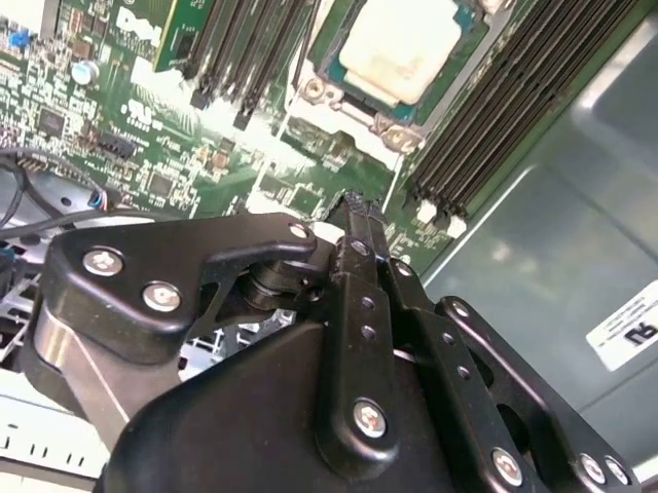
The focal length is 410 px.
Q: At what distance from the camera does the spot at pixel <517, 383> appear?
A: Maybe 10 cm.
Q: What's the camera depth reading for the spot at pixel <610, 394>?
A: Its depth is about 13 cm.
Q: I'd like the distance from the camera to the spot at pixel <301, 95>.
A: I'd say 19 cm.
Q: How far is the spot at pixel <435, 55> from where the picture was taken?
A: 18 cm from the camera.
Q: From the camera, how far is the spot at pixel <169, 70>?
A: 17 cm, roughly.
Q: Find the distance between the spot at pixel <288, 77> and the camera.
A: 19 cm or so.
Q: Let me know the depth of the spot at pixel <357, 38>.
A: That's 18 cm.
